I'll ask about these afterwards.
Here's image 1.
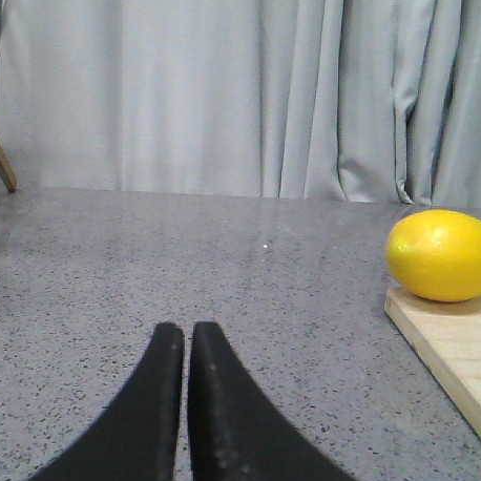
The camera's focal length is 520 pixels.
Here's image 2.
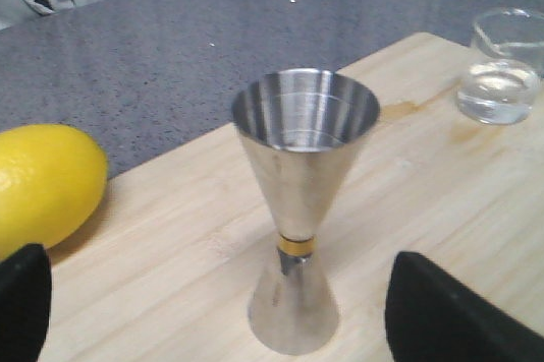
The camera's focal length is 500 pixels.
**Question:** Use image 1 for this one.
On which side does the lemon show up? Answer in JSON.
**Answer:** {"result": "right"}

